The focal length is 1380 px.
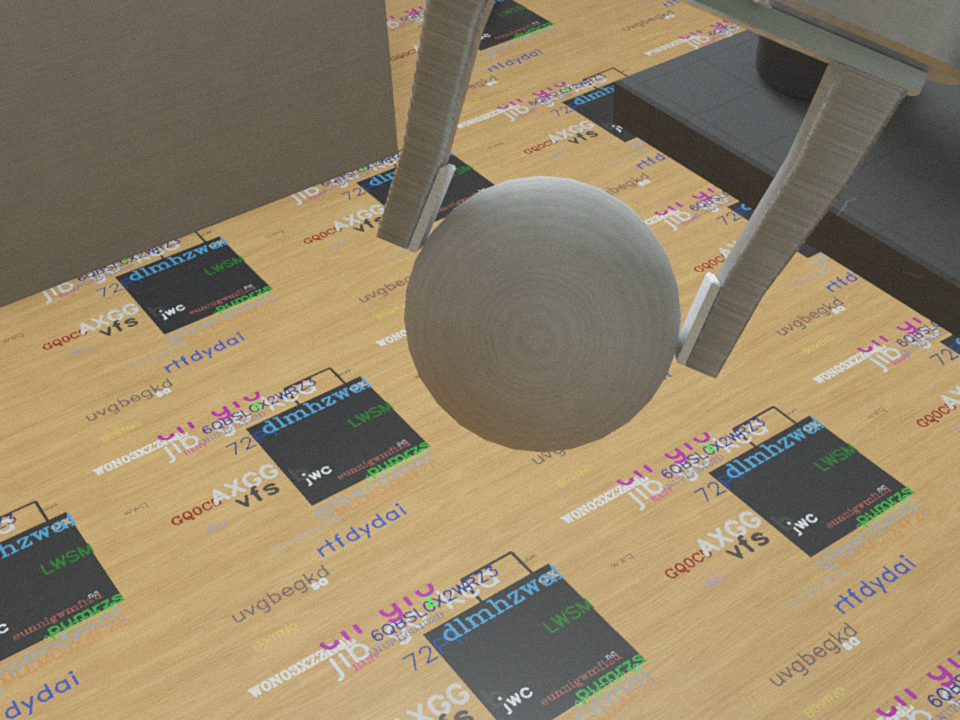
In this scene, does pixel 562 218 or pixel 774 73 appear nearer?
pixel 562 218

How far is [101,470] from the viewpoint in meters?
1.634

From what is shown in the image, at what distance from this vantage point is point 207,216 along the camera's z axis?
2007 mm

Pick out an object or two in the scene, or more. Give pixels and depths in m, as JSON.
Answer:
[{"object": "ball", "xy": [542, 314], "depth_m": 0.302}]

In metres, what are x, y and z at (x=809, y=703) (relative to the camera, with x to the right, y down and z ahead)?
(0.321, 0.334, 1.346)

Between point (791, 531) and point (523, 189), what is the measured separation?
1.267 meters

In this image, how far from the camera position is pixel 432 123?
1.051ft

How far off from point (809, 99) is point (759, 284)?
1.556 feet

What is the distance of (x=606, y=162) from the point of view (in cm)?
211.9

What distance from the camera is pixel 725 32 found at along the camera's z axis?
243.6 centimetres

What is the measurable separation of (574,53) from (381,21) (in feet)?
1.627

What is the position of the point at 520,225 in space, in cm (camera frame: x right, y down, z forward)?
(0.9, -3.0, 30.9)

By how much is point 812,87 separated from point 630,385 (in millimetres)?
493

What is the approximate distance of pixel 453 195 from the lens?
81.24 inches

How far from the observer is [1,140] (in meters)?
1.760

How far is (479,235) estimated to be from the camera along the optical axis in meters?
0.312

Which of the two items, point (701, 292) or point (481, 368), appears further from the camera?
point (701, 292)

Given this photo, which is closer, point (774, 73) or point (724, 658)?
point (774, 73)
